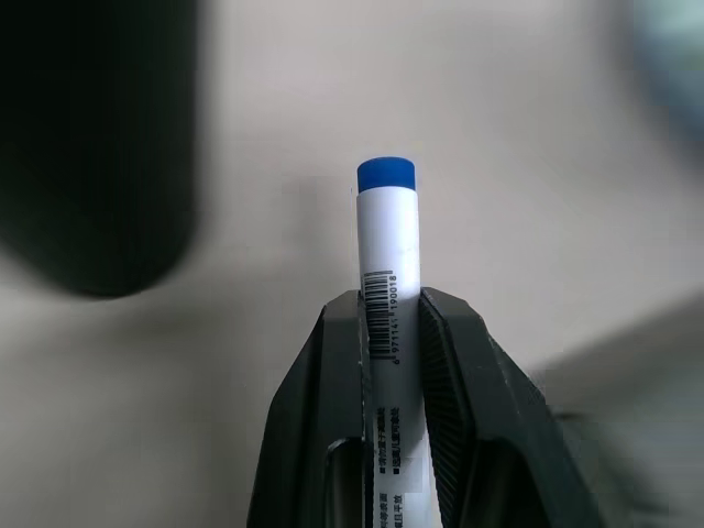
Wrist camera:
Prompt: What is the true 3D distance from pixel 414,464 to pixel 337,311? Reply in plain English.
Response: Pixel 414,464 and pixel 337,311 sit about 3.7 cm from each other.

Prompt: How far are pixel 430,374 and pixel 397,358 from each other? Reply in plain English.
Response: The segment joining pixel 430,374 and pixel 397,358 has a length of 1.1 cm.

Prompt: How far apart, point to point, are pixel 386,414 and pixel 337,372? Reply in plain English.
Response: The actual distance between pixel 386,414 and pixel 337,372 is close to 2.8 cm.

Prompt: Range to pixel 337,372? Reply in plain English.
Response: The estimated depth of pixel 337,372 from the camera is 6.6 cm.

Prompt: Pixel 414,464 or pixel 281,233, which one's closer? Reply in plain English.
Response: Between pixel 281,233 and pixel 414,464, the one closer to the camera is pixel 414,464.

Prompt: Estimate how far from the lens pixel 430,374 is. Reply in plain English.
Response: Pixel 430,374 has a depth from the camera of 7.9 cm.

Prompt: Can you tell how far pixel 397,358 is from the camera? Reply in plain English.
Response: Pixel 397,358 appears at a camera distance of 8.9 cm.

